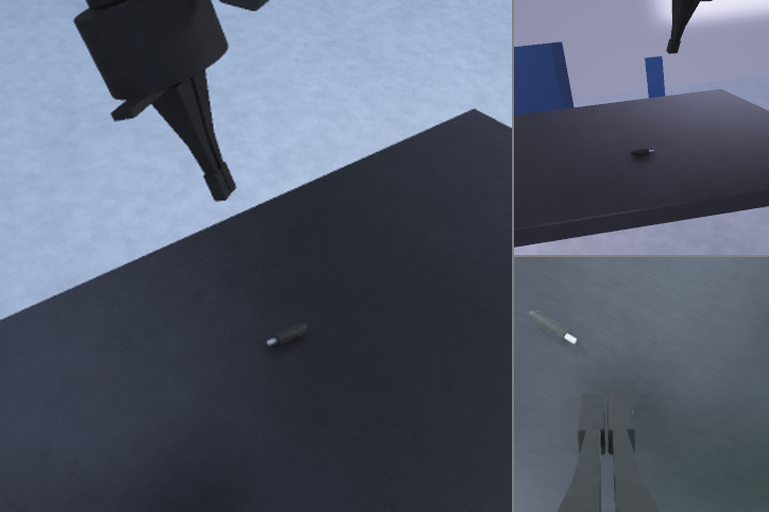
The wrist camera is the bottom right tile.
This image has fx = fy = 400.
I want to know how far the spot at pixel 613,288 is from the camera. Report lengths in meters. 0.338 meters
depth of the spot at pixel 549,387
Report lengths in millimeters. 339 millimeters
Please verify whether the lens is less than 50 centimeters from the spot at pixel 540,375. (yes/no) yes
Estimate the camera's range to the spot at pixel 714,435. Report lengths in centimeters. 34.7 centimeters
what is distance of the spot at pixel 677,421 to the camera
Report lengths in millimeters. 345 millimeters
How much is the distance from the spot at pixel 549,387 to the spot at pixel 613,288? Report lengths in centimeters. 10.1 centimeters
